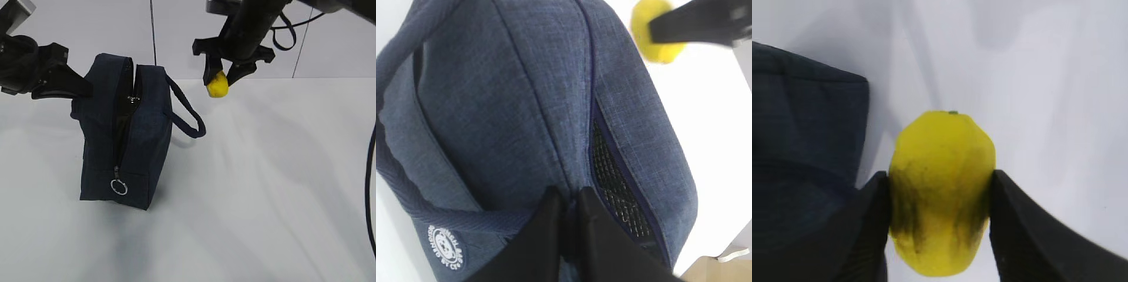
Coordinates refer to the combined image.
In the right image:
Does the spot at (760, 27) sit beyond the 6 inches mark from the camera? yes
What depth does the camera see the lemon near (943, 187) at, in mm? 102 millimeters
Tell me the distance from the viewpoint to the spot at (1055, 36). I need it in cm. 26.0 centimeters
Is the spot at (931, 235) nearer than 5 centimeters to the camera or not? no
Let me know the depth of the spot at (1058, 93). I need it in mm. 263 millimeters
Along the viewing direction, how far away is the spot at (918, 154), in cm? 10.4 centimeters
